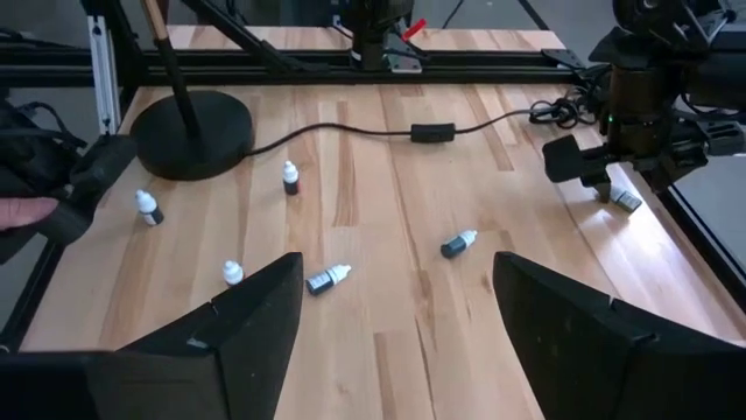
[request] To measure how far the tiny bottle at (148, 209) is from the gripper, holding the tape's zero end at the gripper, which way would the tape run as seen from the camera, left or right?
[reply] left
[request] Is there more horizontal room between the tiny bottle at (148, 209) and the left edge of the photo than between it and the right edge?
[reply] no
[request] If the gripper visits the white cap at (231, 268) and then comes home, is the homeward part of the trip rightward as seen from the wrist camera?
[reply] yes
